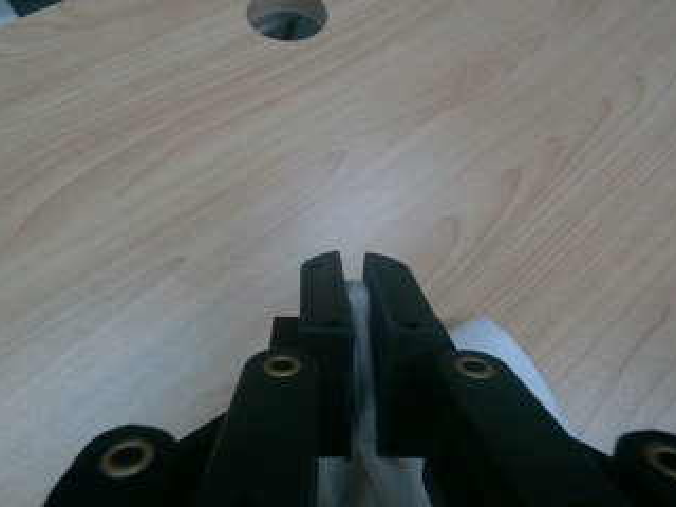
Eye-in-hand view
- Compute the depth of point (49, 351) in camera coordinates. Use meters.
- around 0.178 meters
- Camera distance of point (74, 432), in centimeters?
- around 16.7 centimeters
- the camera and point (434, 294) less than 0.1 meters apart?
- nope
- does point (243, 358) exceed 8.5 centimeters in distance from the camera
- yep
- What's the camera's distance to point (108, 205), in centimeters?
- around 21.0 centimeters
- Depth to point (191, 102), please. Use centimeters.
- around 24.2 centimeters
